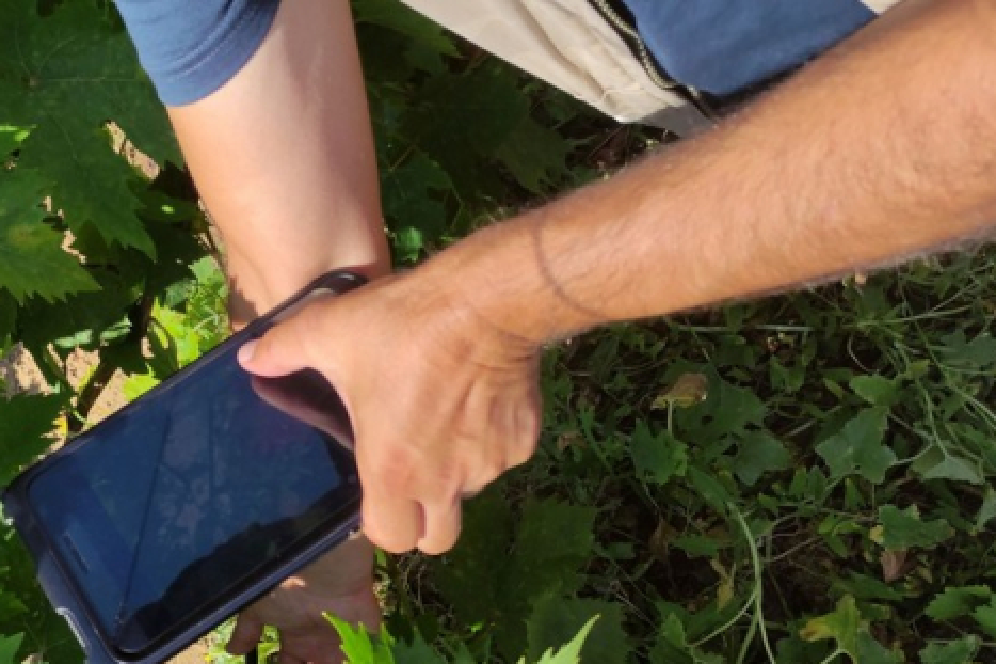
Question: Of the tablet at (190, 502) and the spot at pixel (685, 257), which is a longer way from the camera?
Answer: The tablet at (190, 502) is further away.

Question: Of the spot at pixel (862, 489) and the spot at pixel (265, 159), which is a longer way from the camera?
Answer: The spot at pixel (862, 489) is further away.

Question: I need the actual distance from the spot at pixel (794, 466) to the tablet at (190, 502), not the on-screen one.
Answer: Close to 41.2cm.

